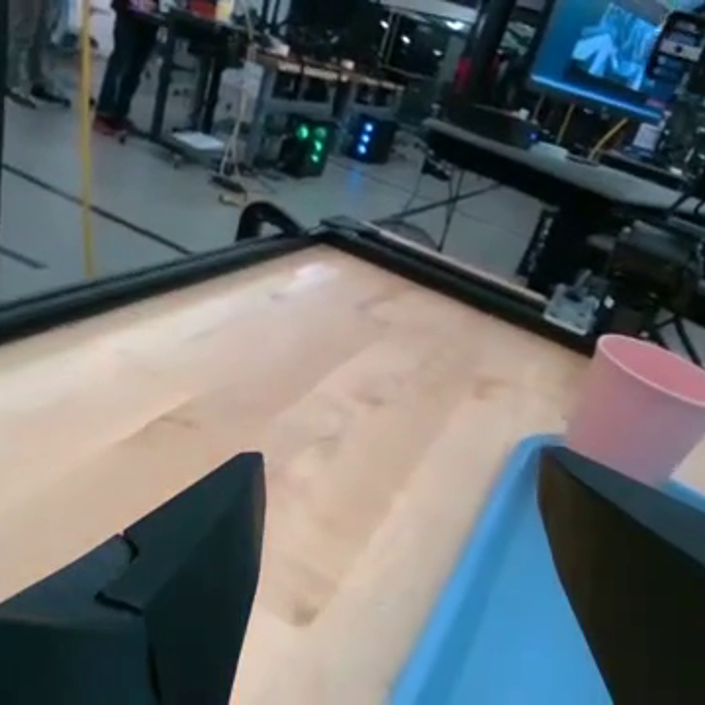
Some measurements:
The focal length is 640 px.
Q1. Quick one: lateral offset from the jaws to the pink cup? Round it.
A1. Something like 7 in right.

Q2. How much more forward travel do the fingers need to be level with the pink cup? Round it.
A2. About 10 in.

